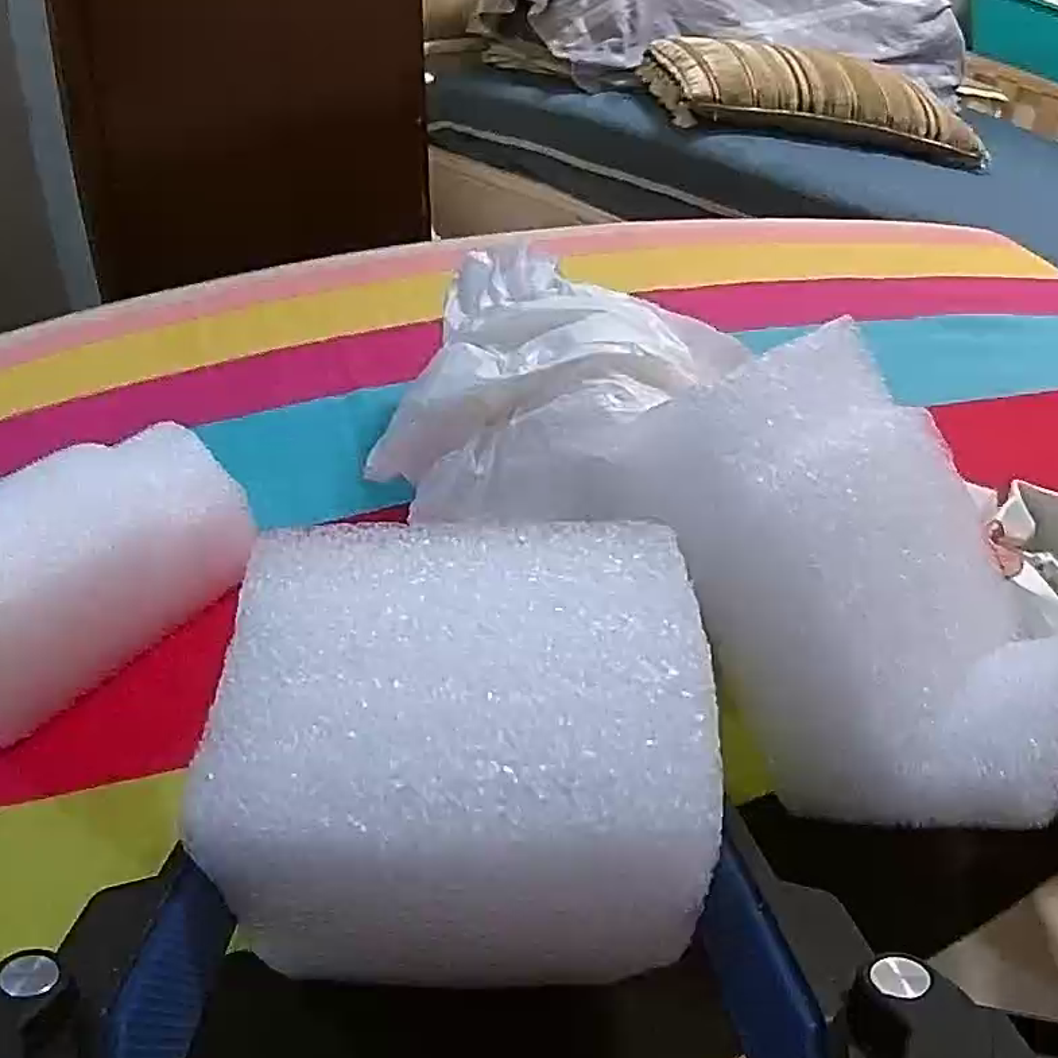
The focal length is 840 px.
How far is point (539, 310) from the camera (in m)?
0.17
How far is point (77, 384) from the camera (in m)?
0.28
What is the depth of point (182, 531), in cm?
17.7
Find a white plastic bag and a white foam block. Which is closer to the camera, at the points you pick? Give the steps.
White plastic bag: at (512, 419), depth ≈ 15.6 cm
White foam block: at (460, 748), depth ≈ 9.7 cm
Depths: 9.7 < 15.6
Closer to the camera: white foam block
